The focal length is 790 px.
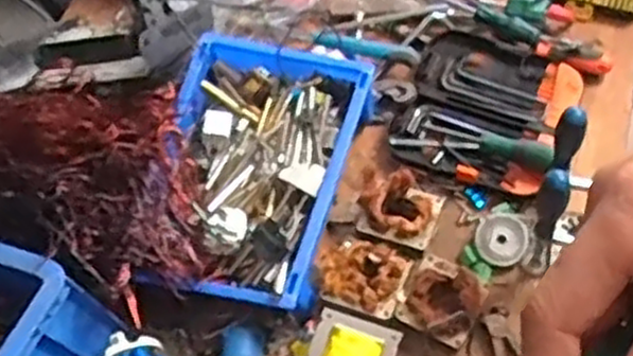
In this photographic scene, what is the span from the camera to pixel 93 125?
85.2cm

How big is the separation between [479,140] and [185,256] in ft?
1.238

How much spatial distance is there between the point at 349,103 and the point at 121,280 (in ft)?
1.049

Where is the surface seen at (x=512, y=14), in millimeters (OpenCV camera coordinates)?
(272, -229, 1064)

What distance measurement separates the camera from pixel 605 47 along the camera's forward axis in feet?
3.461

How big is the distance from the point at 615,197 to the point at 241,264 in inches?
28.15

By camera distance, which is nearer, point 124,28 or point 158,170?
point 158,170

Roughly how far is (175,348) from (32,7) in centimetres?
92.5

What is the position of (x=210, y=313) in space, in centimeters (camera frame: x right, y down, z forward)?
(-11.5, 15.4, 94.7)

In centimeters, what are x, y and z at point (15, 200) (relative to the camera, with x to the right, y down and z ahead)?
(-27.9, 2.1, 83.5)

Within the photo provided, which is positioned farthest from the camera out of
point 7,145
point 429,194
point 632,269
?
point 429,194

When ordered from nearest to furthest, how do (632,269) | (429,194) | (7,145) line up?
(632,269) < (7,145) < (429,194)

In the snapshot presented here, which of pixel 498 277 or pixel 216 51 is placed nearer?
pixel 498 277

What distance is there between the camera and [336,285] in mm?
874

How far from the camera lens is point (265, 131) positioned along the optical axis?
3.149 feet

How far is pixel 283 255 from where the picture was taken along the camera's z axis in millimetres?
843

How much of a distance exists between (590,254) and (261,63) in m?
0.828

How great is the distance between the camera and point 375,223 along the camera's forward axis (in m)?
0.906

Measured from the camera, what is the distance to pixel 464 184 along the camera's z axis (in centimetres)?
95.9

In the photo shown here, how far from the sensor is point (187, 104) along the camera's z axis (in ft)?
3.174

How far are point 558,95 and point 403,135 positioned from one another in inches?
8.25

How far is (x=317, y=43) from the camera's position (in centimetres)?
107.5
